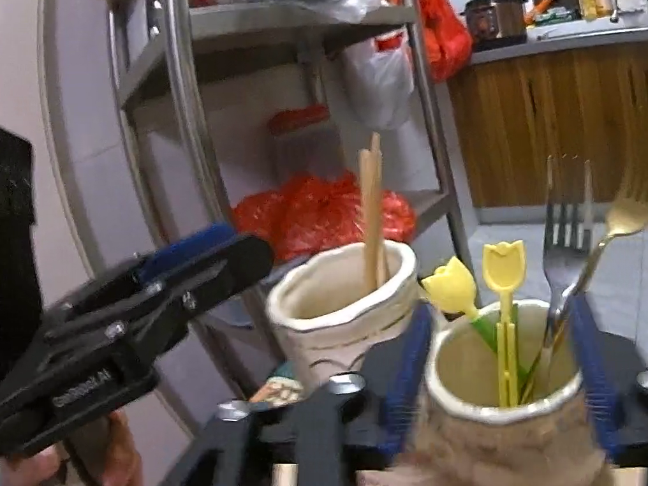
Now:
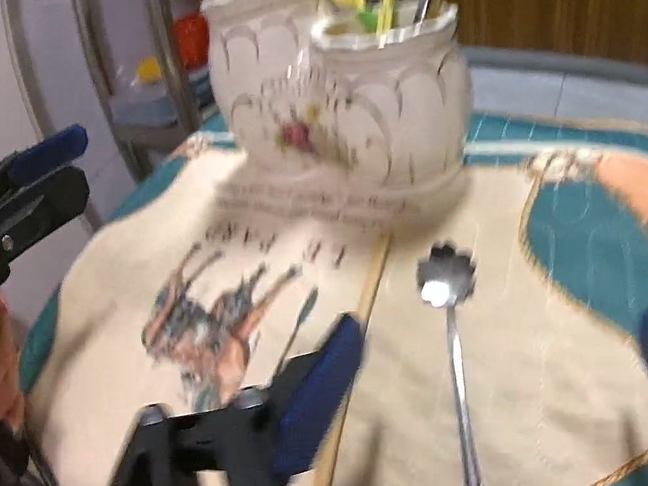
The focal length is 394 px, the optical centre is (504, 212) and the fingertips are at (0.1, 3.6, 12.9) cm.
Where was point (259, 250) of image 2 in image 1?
out of view
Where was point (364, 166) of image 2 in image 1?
out of view
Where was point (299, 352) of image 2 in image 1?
out of view
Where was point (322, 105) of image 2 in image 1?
[451, 451]
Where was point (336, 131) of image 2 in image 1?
[471, 478]
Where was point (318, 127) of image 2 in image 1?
[445, 464]
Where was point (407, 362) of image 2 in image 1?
out of view
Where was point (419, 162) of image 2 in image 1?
out of view
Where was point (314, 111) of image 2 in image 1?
[439, 452]
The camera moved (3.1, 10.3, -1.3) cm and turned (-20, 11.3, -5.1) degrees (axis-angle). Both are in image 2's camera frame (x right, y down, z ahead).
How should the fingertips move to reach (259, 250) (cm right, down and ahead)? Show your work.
Same point in image 1: out of view, so can't triangulate
Depth ~ 19.2 cm
Right of the camera ~ -13.9 cm
Down from the camera ~ 2.2 cm
Offset = (right, down, depth) - fingertips = (-13.9, 2.2, 19.2) - (0.1, 3.6, 12.9) = (-14.0, -1.4, 6.3) cm
Between the fingers? no
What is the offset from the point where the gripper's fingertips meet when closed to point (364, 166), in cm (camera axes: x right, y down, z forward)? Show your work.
Same point in image 1: out of view, so can't triangulate
Depth ~ 20.1 cm
Right of the camera ~ -7.5 cm
Down from the camera ~ -2.5 cm
Offset = (right, down, depth) - fingertips = (-7.5, -2.5, 20.1) - (0.1, 3.6, 12.9) = (-7.6, -6.1, 7.2) cm
Between the fingers? no
